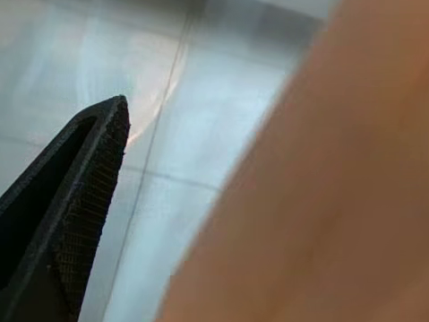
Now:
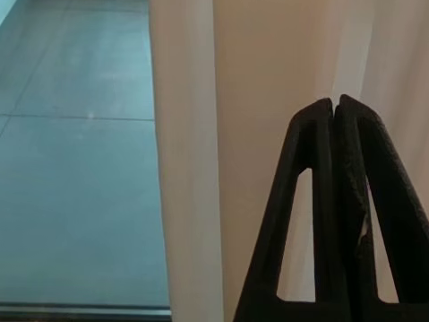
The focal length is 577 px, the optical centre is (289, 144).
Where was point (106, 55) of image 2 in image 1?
[33, 57]
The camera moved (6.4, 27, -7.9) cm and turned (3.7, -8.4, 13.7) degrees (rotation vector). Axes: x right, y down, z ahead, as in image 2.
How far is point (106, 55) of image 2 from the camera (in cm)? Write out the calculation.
Match in image 1: (33, 57)
Lens distortion: small
Without the rotation = (33, 57) rotated by (-3.7, 8.4, -13.7) degrees = (121, 148)
Disparity in y = 148 − 55 = 93 px
Pixels from centre = 148 − 144 = 4 px
Depth = (focal length × move down − pixels from centre × move ahead) ÷ disparity = (577 × 27 − 4 × (-7.9)) ÷ 93 = (15579 − (-31.6)) ÷ 93 = 15610.6 ÷ 93 = 167.9 cm
